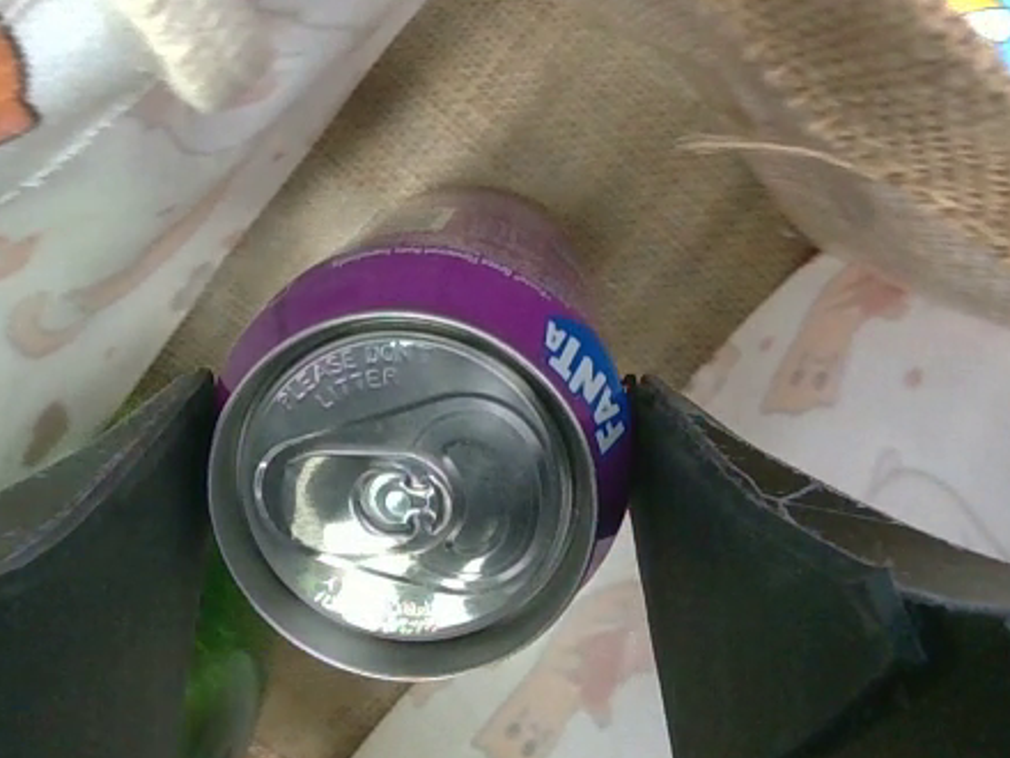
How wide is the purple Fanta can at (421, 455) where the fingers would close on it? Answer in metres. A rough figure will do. 0.06 m or so.
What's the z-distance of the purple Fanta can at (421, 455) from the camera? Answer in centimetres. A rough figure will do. I'd estimate 12 cm.
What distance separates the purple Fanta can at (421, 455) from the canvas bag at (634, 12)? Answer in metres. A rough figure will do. They're about 0.07 m apart.
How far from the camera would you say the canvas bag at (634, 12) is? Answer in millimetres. Maybe 126 mm.
